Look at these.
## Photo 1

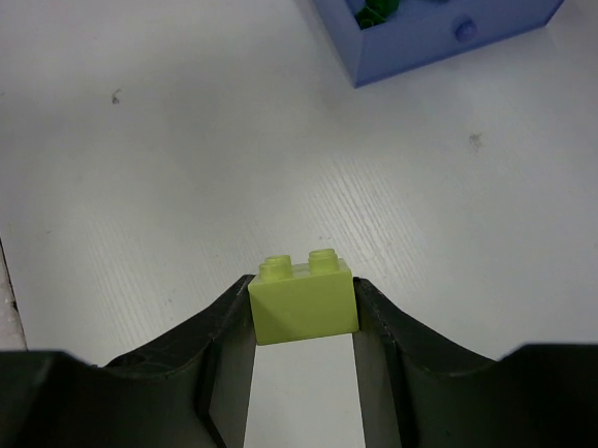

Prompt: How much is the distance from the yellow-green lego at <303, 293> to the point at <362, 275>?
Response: Approximately 9.2 in.

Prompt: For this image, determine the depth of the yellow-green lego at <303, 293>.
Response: Approximately 4.8 in.

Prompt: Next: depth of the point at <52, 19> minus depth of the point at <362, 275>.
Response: Approximately 3.8 in.

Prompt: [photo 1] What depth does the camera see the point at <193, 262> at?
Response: Approximately 13.9 in.

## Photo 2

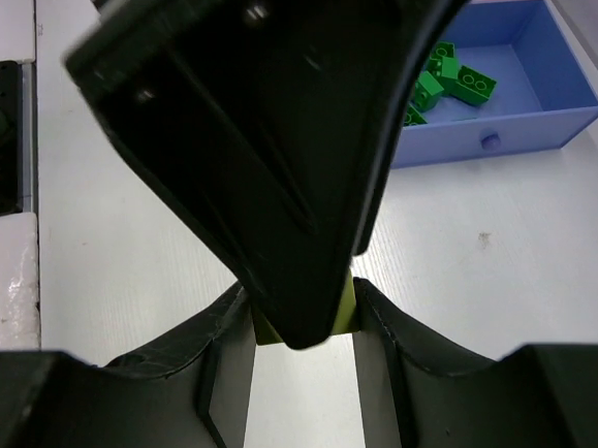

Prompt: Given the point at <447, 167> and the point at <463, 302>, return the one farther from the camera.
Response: The point at <447, 167>.

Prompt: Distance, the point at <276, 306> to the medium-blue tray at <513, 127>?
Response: Approximately 15.7 in.

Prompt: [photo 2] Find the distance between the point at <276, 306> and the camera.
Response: Approximately 4.1 in.

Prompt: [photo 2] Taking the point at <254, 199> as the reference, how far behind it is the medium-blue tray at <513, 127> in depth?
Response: Approximately 12.5 in.

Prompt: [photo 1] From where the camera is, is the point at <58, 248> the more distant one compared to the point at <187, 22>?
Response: No.

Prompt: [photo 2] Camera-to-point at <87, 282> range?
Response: Approximately 15.0 in.

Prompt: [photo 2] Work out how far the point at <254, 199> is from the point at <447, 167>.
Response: Approximately 16.1 in.

